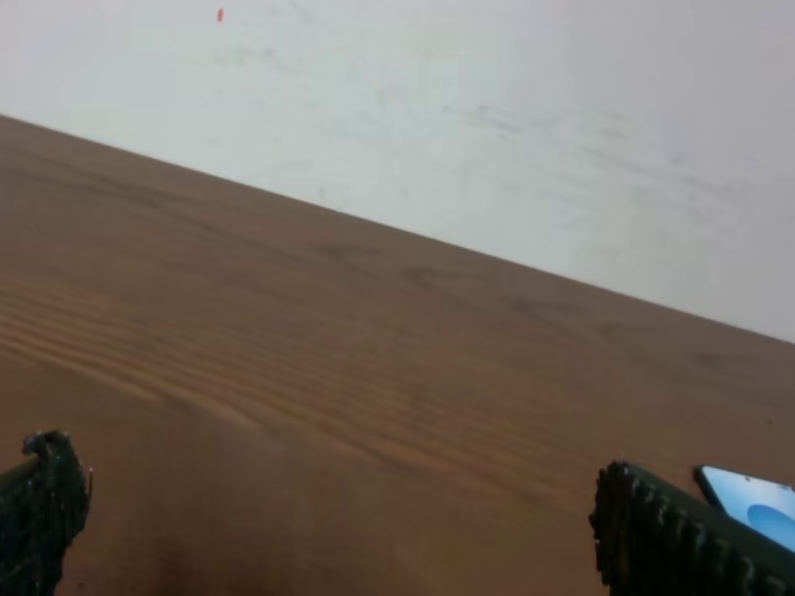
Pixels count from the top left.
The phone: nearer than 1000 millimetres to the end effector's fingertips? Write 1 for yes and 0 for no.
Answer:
1
